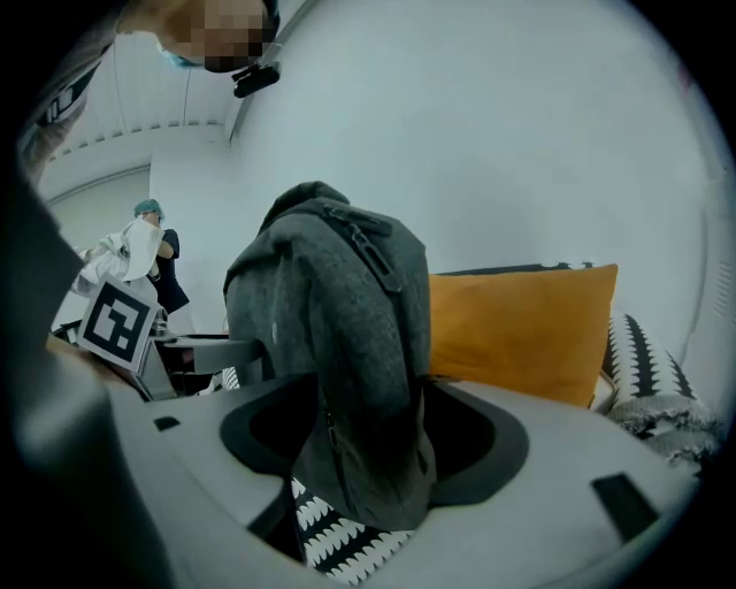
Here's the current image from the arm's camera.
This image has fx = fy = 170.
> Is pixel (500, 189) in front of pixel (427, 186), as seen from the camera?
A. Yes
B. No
A. Yes
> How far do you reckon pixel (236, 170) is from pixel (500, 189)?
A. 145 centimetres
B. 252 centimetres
B. 252 centimetres
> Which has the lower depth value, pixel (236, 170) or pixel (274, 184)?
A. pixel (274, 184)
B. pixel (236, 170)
A. pixel (274, 184)
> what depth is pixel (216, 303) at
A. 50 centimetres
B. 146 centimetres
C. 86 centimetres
B. 146 centimetres
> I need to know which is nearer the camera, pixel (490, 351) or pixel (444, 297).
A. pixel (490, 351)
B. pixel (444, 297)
A. pixel (490, 351)
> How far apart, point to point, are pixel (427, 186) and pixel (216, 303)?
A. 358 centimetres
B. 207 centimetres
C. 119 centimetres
B. 207 centimetres
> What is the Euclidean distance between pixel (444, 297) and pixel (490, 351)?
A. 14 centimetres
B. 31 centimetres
A. 14 centimetres
